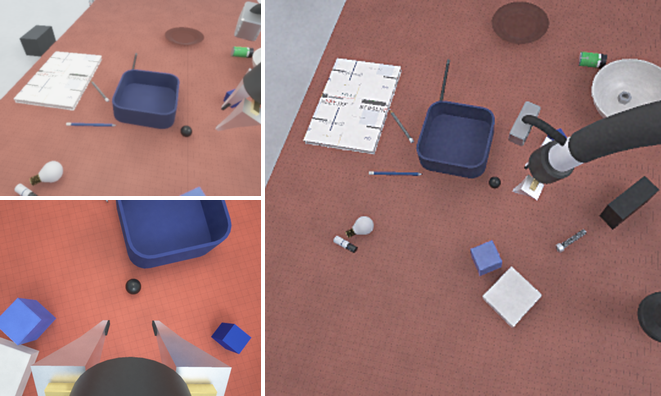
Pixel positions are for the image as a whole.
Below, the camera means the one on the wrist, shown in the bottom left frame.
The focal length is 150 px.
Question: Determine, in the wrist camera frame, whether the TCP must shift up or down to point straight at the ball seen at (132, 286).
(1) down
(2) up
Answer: 2

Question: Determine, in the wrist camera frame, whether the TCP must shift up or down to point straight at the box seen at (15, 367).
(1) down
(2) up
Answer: 1

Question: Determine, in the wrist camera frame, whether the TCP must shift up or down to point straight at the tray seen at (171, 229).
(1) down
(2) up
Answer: 2

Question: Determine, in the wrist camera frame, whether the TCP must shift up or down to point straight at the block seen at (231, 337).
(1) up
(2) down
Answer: 2

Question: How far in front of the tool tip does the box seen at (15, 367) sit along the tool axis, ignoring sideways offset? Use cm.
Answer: 2.7 centimetres

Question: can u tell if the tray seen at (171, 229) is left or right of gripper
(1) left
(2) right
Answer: 2

